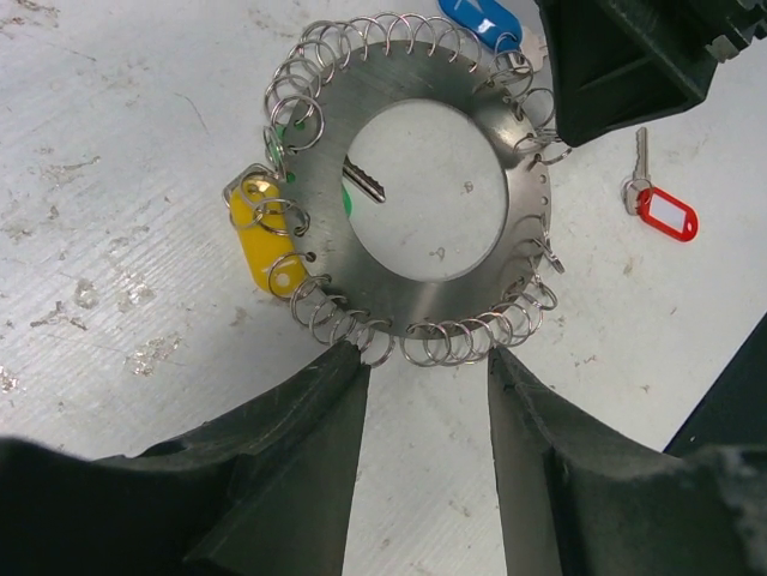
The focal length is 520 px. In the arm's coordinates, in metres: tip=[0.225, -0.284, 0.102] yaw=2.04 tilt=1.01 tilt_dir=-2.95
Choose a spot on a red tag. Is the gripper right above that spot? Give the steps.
Red tag: pixel (666, 215)
Where the gripper would land: (347, 343)
Error right in the picture ≈ 0.188 m
Error up in the picture ≈ 0.075 m
Picture right, in the arm's axes = (cos(yaw), sin(yaw)) = (cos(2.04), sin(2.04)) = (-0.452, 0.892)
Picture up, in the arm's axes = (-sin(yaw), cos(yaw)) = (-0.892, -0.452)
Move = error right * picture right + error up * picture up = 0.188 * (-0.452, 0.892) + 0.075 * (-0.892, -0.452) = (-0.152, 0.134) m
Target = tip + move = (0.225, -0.284) + (-0.152, 0.134) = (0.073, -0.150) m
Distance to move = sqrt((-0.152)^2 + 0.134^2) = 0.203 m
Lined up (within 0.02 m)? 0.203 >= 0.02, so no
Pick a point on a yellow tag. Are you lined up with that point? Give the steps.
Yellow tag: pixel (265, 246)
Where the gripper would land: (347, 343)
Error right in the picture ≈ -0.038 m
Error up in the picture ≈ 0.040 m
Picture right, in the arm's axes = (cos(yaw), sin(yaw)) = (cos(2.04), sin(2.04)) = (-0.452, 0.892)
Picture up, in the arm's axes = (-sin(yaw), cos(yaw)) = (-0.892, -0.452)
Move = error right * picture right + error up * picture up = -0.038 * (-0.452, 0.892) + 0.040 * (-0.892, -0.452) = (-0.019, -0.052) m
Target = tip + move = (0.225, -0.284) + (-0.019, -0.052) = (0.206, -0.336) m
Distance to move = sqrt((-0.019)^2 + (-0.052)^2) = 0.055 m
Lined up (within 0.02 m)? 0.055 >= 0.02, so no
